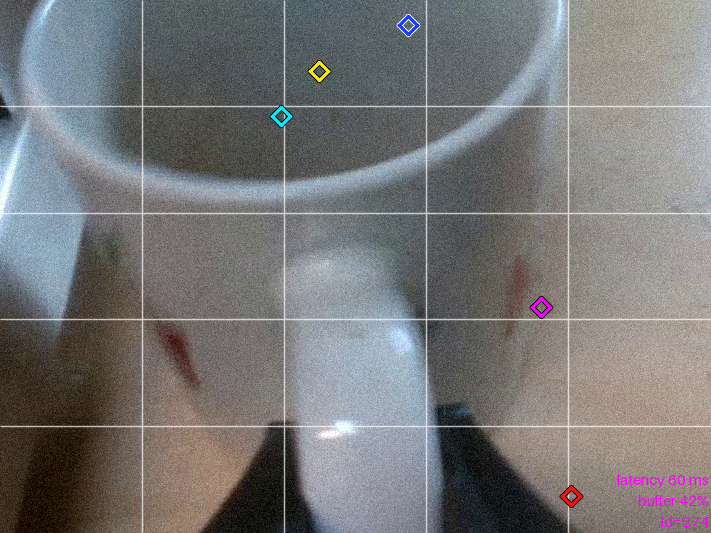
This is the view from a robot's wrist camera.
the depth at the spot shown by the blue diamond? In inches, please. 6
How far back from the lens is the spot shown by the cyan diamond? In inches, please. 7
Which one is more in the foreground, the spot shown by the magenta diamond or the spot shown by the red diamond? spot shown by the red diamond
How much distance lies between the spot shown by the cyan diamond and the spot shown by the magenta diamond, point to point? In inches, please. 3
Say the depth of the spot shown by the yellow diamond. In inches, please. 7
